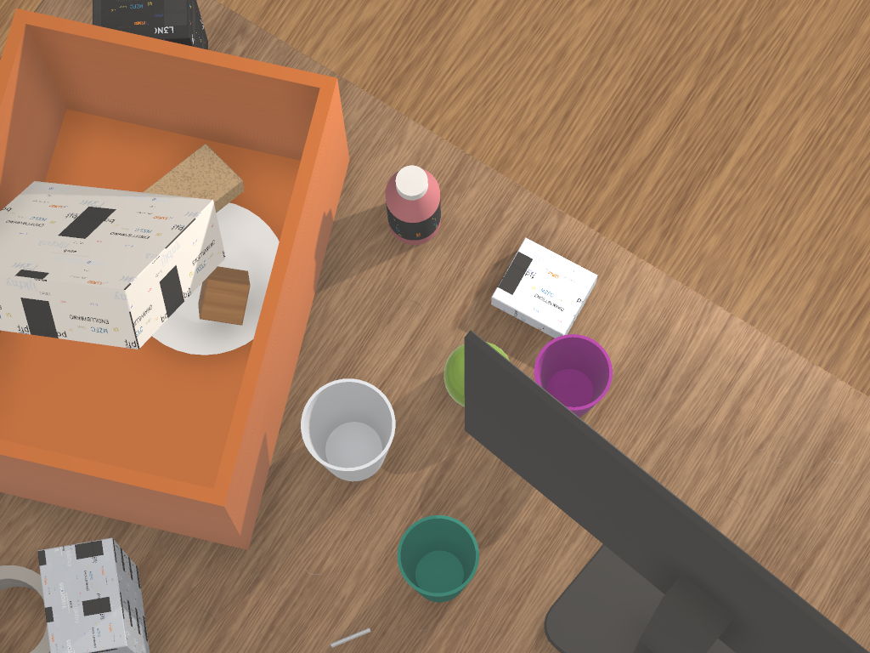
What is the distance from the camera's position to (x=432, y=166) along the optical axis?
7.407 ft

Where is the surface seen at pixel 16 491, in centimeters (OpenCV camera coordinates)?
(-39.3, 15.4, 214.5)

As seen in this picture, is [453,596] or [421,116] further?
[421,116]

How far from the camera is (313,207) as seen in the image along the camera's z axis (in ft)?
6.837

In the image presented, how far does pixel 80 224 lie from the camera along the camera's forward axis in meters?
2.034

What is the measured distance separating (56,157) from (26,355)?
203 mm

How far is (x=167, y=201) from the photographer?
80.65 inches

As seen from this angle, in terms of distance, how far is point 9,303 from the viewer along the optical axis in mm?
1993

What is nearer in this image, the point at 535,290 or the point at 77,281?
the point at 77,281

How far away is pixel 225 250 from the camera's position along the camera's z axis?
2230 millimetres

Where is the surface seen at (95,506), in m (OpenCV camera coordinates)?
(-0.315, 0.167, 2.120)

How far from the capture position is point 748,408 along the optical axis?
2189 mm

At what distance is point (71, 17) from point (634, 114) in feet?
3.829

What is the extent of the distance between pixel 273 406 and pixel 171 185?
0.254 metres

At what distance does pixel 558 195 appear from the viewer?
10.637 feet

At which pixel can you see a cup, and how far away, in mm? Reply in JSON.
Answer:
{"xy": [437, 557], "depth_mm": 2151}

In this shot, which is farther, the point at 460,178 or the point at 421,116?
the point at 421,116

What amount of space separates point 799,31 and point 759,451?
126.9 cm
